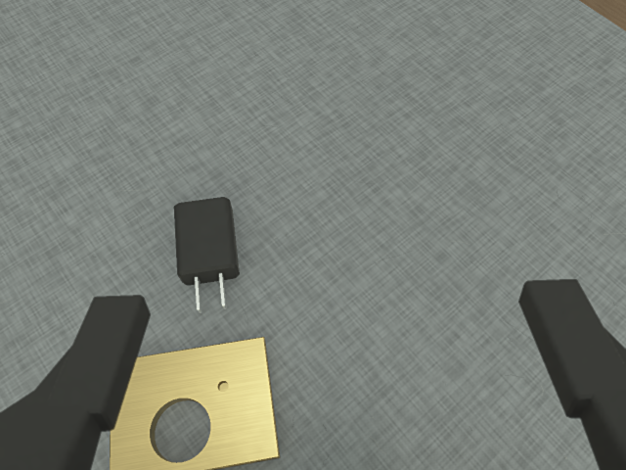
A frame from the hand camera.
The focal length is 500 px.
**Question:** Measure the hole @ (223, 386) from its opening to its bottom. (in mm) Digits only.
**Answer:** 5

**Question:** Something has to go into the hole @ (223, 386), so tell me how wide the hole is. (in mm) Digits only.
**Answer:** 5

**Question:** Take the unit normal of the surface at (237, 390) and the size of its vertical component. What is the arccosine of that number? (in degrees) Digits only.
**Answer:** 0

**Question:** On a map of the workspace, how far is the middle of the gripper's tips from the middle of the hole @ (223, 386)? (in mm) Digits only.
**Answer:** 46

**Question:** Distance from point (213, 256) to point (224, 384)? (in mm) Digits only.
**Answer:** 64

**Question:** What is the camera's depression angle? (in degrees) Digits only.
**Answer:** 64

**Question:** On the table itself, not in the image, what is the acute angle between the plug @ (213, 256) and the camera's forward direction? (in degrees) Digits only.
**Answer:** 11

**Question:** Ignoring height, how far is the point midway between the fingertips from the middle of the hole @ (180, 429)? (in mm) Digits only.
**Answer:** 65

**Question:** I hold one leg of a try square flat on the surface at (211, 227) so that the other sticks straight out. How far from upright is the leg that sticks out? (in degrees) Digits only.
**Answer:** 0

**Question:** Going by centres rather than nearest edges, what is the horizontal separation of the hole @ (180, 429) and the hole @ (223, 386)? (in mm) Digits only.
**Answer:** 27

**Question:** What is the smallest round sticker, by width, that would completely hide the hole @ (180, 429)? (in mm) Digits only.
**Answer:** 28

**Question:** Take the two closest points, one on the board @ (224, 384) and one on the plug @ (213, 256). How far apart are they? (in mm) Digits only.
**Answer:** 18

